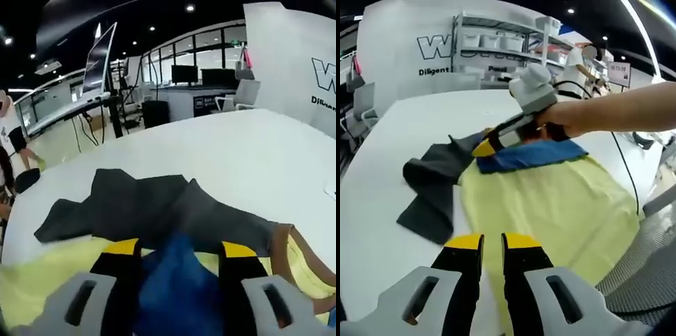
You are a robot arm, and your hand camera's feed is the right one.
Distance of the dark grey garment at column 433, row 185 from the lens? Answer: About 22.4 centimetres.
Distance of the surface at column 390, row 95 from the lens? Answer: About 166.4 centimetres.
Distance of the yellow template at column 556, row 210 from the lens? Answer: About 22.3 centimetres.
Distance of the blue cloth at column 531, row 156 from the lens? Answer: About 33.0 centimetres.
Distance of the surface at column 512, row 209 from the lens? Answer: About 21.4 centimetres.
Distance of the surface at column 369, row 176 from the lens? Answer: About 21.6 centimetres.
